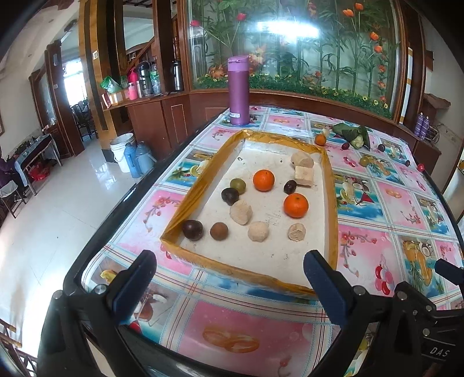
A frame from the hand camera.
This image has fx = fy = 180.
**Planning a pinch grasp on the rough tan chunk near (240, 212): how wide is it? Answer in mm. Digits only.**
28

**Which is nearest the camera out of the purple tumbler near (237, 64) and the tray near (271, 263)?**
tray

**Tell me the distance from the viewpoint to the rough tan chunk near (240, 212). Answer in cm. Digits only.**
22.5

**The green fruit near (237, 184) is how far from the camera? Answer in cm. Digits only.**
27.1

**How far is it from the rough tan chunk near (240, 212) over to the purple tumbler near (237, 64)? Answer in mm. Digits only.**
418

